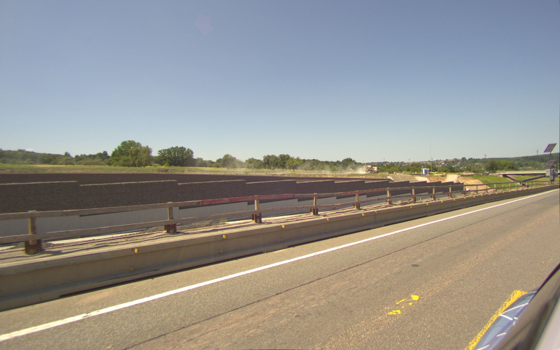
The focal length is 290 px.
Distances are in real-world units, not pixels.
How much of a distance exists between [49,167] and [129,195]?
47.8 metres

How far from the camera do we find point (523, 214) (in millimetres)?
10522

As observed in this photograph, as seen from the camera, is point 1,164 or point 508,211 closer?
point 508,211

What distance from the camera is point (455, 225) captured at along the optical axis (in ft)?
27.7

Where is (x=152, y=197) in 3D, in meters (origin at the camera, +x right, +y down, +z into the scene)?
(-14.26, 2.85, 33.46)

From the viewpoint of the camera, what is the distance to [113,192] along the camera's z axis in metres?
30.9

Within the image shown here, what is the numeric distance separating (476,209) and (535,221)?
3.44 metres

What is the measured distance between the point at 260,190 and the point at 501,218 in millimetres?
35040

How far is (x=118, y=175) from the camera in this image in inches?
2916

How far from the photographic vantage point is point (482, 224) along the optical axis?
8.53 meters

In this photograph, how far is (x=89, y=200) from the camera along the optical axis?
29528 mm

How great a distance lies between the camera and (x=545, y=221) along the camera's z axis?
9076 mm

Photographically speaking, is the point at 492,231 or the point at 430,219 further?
the point at 430,219

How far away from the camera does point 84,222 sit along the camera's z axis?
2899 cm

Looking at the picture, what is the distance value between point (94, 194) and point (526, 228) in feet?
110

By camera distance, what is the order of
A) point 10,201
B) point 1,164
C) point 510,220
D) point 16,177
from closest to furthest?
point 510,220 < point 10,201 < point 16,177 < point 1,164

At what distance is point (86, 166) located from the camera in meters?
77.7

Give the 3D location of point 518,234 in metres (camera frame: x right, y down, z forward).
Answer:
(5.97, 1.48, 7.13)

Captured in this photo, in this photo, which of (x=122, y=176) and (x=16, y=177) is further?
(x=122, y=176)

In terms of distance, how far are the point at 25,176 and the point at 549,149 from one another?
96.1m

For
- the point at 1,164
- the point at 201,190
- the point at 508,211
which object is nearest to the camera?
the point at 508,211

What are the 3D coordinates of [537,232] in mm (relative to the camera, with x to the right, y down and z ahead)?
(6644, 1479, 7376)

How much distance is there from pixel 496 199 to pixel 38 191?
121 feet
